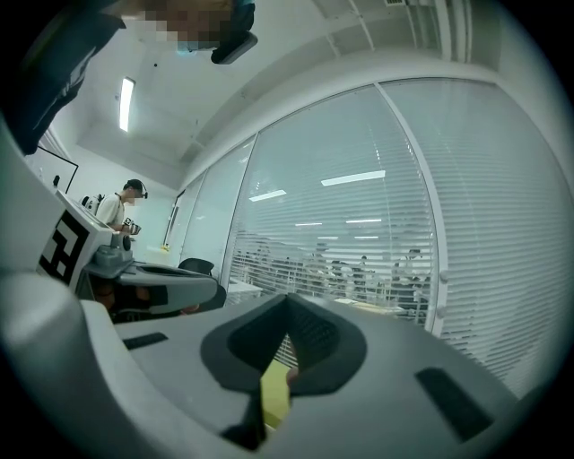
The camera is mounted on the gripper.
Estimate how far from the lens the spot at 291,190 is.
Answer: about 69.5 cm
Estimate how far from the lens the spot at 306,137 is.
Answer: about 74.8 cm
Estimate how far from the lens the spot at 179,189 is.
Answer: about 272.5 cm
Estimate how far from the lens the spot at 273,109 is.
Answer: about 113.5 cm
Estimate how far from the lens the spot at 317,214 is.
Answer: about 56.7 cm
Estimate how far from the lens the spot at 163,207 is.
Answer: about 262.7 cm
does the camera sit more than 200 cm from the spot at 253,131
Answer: no
